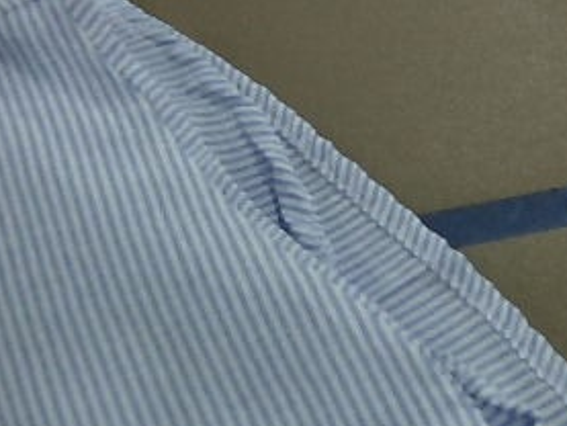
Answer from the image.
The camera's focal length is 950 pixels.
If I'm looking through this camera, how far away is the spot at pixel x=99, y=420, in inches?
7.1
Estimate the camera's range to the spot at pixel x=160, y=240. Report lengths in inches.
7.7
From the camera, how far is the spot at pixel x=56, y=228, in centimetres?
19.9
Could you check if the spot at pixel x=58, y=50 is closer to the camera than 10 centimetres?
No.
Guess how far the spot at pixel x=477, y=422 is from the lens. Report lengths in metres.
0.168
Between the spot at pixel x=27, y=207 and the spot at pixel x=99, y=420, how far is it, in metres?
0.048
